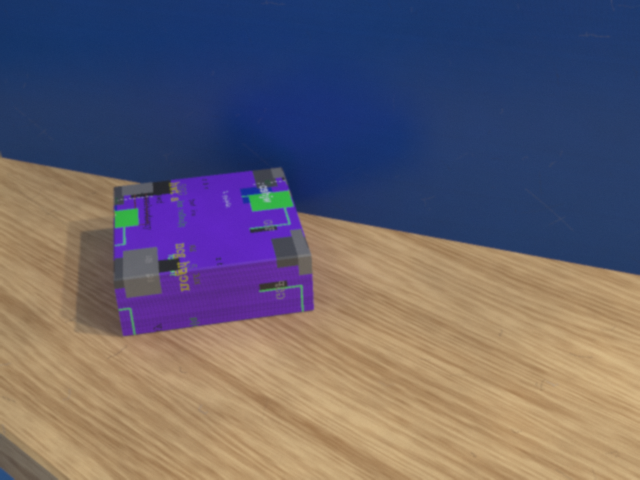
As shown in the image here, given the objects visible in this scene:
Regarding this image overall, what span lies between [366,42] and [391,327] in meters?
0.14

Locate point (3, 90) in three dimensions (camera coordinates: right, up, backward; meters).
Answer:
(-0.191, 0.090, -0.559)

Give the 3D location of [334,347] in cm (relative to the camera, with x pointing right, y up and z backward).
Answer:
(0.6, -4.8, -41.3)

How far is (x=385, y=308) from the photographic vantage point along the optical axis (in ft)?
1.44

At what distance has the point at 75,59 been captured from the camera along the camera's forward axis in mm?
525

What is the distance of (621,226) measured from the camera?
445 millimetres

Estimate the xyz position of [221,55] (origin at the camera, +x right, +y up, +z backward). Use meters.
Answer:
(-0.052, 0.097, -0.485)

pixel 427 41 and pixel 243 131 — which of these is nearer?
pixel 427 41

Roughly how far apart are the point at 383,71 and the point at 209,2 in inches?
3.84

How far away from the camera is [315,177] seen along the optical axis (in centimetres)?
50.1

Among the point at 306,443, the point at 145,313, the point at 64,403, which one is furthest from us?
the point at 145,313

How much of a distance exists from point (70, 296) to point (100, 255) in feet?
0.12

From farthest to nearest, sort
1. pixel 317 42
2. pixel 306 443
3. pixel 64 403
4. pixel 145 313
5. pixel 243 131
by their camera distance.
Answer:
pixel 243 131
pixel 317 42
pixel 145 313
pixel 64 403
pixel 306 443

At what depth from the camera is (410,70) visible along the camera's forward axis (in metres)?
0.45

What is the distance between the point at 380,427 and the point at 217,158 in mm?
210

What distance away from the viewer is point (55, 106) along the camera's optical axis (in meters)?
0.55

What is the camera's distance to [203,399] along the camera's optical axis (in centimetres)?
38.7

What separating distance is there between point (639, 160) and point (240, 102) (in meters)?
0.20

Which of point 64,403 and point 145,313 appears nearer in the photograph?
point 64,403

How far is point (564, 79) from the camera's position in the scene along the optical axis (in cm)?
41.9

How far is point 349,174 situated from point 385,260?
0.05m

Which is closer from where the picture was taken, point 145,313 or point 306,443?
point 306,443

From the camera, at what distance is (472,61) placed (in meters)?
0.43
